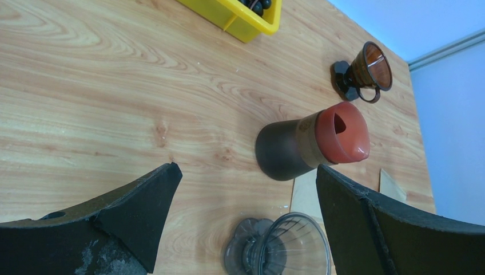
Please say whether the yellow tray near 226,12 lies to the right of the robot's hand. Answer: No.
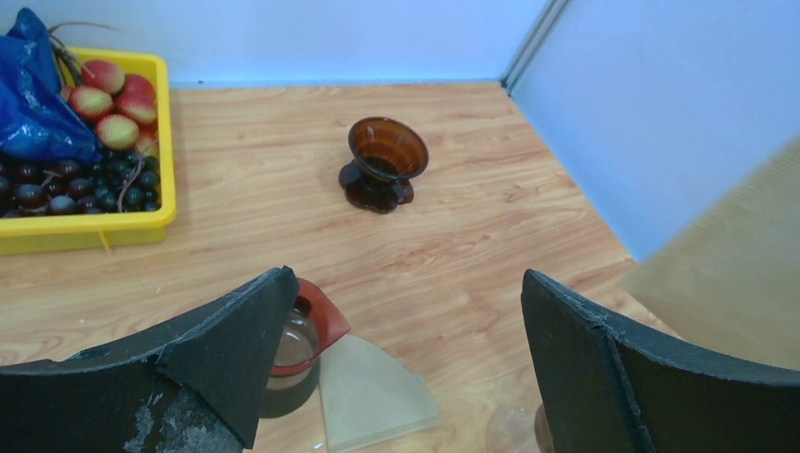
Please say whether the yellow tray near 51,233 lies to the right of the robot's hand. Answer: No.
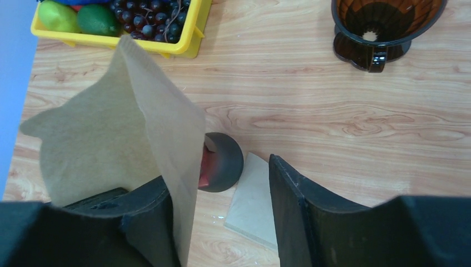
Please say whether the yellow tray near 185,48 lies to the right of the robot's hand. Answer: No.
